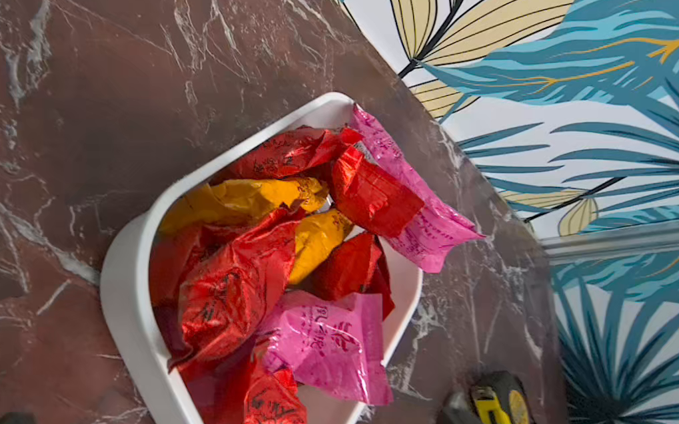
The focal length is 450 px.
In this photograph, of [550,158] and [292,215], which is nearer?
[292,215]

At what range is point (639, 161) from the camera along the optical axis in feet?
2.543

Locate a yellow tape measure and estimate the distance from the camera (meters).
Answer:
[502,408], 0.546 meters

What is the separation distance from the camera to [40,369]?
19.3cm

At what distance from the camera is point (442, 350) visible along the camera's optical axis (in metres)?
0.533

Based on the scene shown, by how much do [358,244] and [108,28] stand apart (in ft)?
0.672

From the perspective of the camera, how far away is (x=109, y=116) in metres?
0.243

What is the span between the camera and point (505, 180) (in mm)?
835

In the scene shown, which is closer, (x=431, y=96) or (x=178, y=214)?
(x=178, y=214)

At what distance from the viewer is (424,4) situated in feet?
1.773

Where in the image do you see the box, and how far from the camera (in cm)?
(128, 290), 18.1 cm

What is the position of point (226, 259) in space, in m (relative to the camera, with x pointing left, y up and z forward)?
(0.050, -0.020, 0.193)

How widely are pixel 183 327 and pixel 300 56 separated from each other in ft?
1.000

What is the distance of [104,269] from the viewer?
8.42 inches

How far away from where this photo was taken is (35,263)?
0.646ft

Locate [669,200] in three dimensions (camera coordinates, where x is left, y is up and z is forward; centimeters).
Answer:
(-50.2, 2.4, 85.5)

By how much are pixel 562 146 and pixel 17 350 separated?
0.751m

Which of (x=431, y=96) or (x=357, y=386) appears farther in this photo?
(x=431, y=96)

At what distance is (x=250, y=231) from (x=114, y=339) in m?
0.097
